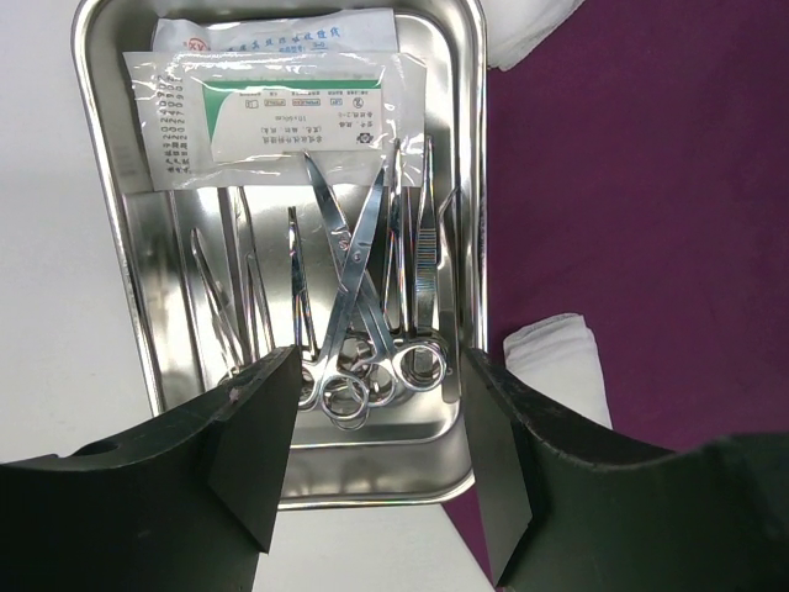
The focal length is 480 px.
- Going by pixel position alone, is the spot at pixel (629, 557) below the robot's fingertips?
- Yes.
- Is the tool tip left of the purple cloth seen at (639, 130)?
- Yes.
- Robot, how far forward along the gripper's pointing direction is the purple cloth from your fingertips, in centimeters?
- 13.1 centimeters.
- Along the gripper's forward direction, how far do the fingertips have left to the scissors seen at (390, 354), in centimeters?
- 5.8 centimeters.
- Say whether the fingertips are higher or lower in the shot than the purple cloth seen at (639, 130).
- Lower.
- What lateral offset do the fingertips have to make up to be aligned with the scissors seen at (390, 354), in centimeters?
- Right: 0.2 centimeters.
